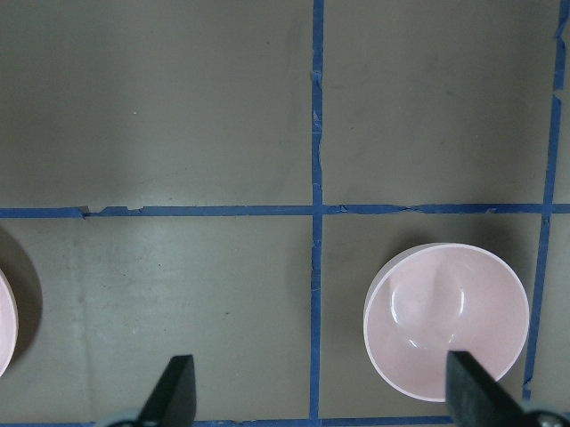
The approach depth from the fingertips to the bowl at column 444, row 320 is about 10.5 in.
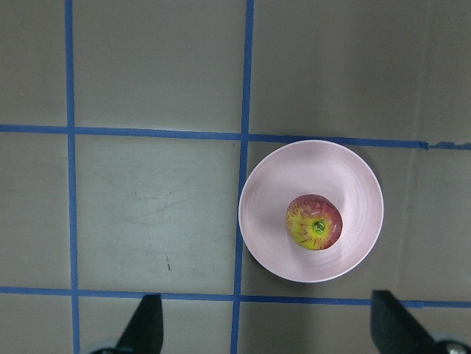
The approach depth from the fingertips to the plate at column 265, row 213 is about 12.9 in.
